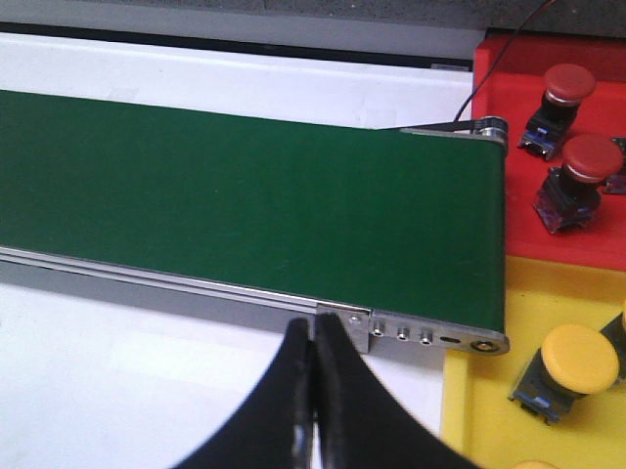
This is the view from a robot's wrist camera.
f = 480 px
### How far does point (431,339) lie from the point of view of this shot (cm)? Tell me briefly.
28.9 centimetres.

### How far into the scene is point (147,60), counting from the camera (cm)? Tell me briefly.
Its depth is about 55.4 centimetres.

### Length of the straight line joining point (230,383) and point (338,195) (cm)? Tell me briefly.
They're about 15.4 centimetres apart.

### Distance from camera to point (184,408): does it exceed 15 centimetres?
yes

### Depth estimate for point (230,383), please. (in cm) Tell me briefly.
It's about 34.3 centimetres away.

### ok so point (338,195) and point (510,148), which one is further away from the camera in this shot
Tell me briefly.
Point (510,148) is more distant.

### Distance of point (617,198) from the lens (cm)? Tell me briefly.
Depth: 40.1 centimetres.

